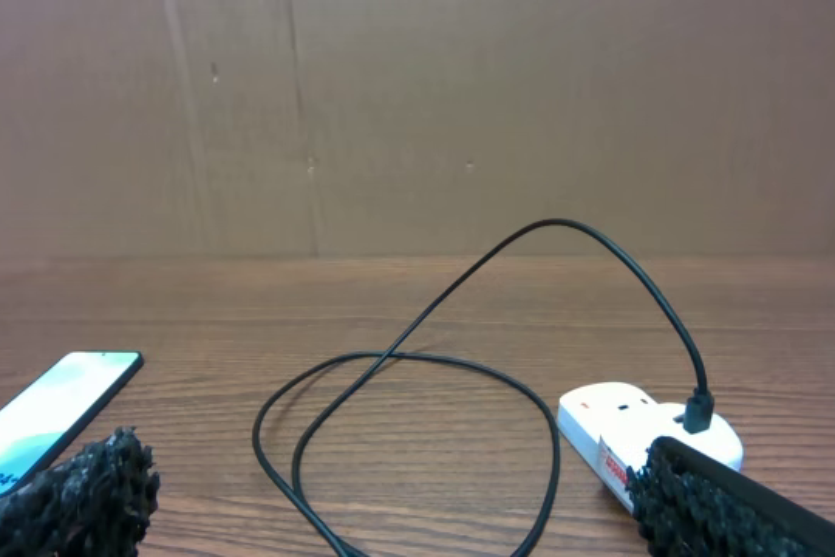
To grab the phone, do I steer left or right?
Left for the phone.
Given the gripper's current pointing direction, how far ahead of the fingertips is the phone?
Still 0.207 meters.
